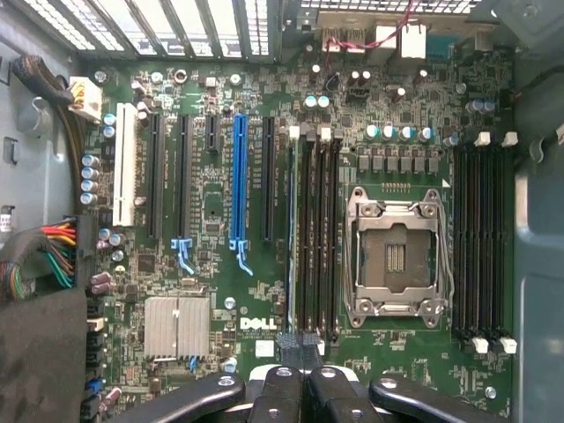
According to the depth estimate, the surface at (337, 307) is 25.7 cm from the camera.
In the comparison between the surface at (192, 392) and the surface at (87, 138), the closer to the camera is the surface at (192, 392).
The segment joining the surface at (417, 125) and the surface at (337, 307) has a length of 15.0 cm.
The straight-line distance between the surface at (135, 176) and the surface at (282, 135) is 11.3 cm.
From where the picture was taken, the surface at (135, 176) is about 25.5 cm away.
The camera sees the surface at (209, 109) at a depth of 26.0 cm.
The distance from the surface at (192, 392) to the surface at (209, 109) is 21.9 cm.
